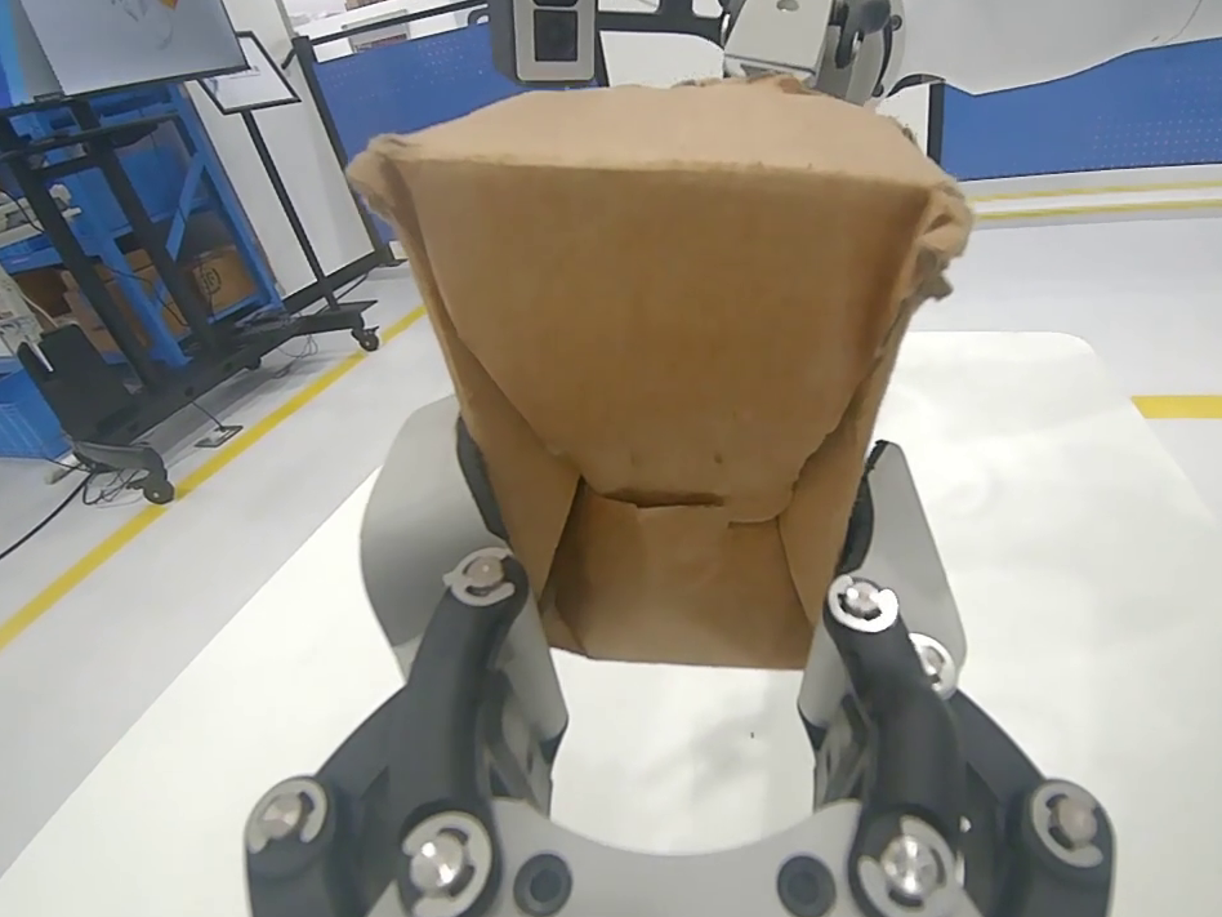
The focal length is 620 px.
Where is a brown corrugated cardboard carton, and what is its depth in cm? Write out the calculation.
Position in the image: (670, 297)
Opposite edges: (483, 449), (964, 240)
Span in the image = √((964 − 483)² + (449 − 240)²) = 524 px
True span ≈ 7.5 cm
Depth = focal length × true span / span in the image = 620 × 7.5 / 524 = 8.9 cm
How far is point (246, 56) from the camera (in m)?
2.259
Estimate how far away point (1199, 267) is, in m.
1.928
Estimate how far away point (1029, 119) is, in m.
2.457
